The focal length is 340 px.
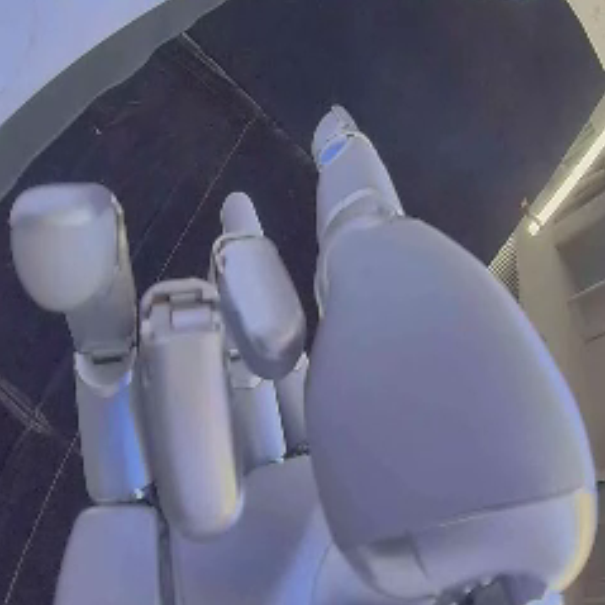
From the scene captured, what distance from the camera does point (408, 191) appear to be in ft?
3.536

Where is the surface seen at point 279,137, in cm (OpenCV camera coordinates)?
(-7.7, -41.3, 102.1)

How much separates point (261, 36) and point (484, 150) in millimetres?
801

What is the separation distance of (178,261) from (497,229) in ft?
3.583

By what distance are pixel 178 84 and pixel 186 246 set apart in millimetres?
394

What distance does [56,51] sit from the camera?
7.14 inches

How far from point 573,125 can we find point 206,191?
1.284 metres

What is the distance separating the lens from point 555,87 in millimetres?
876

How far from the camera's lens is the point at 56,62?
188mm

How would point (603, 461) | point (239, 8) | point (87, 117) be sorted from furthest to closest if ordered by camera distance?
1. point (603, 461)
2. point (239, 8)
3. point (87, 117)

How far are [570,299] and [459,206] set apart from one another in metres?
1.802

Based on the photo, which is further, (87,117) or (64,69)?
(87,117)

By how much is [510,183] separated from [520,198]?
0.073m

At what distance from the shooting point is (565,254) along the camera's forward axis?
93.82 inches

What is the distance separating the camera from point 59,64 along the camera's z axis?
0.193m

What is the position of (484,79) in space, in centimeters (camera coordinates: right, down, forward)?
(59.0, -57.8, 90.3)

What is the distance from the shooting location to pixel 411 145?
3.341 feet

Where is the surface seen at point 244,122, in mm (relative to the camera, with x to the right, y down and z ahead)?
(-184, -431, 966)

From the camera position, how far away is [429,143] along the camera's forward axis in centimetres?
101.2

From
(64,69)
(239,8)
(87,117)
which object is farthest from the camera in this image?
(239,8)

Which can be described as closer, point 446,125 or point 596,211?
point 446,125

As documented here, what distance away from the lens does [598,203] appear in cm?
228.2
